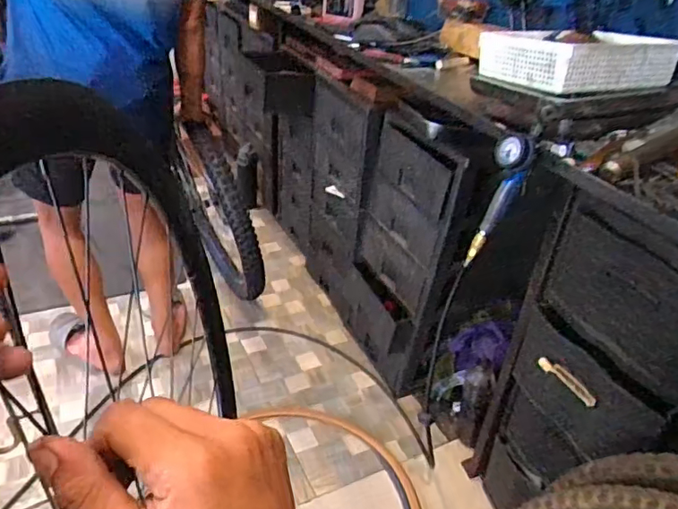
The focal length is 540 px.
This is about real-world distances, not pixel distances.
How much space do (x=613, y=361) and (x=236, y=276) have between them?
1.264m

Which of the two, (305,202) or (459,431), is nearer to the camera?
(459,431)

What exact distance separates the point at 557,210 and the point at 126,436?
0.912 metres

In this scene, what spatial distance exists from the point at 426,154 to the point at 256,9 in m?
1.200

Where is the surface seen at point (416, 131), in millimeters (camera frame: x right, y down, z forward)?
(188, -300, 1319)

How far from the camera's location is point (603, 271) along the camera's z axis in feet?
2.973

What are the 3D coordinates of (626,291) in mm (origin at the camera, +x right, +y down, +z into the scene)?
(461, 60, 865)

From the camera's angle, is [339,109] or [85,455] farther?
[339,109]

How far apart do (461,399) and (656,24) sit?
0.978m

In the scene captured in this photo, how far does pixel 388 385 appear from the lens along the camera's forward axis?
162.5 centimetres

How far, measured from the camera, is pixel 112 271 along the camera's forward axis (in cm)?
168.7

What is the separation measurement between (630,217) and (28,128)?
115.0cm

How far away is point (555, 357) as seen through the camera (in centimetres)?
100.2

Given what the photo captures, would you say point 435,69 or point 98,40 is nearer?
point 98,40

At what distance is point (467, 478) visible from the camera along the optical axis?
1.403m

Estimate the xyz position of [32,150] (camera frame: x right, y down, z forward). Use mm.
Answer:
(-648, -221, 1148)

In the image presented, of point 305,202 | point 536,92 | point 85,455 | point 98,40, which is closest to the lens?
point 85,455

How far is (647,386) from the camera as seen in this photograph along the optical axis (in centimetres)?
87.3

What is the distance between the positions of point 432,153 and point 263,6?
3.562 ft

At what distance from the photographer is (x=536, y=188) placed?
3.389ft

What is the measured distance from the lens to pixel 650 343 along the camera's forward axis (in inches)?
33.11

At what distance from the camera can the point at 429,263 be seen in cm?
137.9

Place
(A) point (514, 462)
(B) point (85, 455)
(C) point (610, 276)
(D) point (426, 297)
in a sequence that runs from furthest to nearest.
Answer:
(D) point (426, 297) → (A) point (514, 462) → (C) point (610, 276) → (B) point (85, 455)
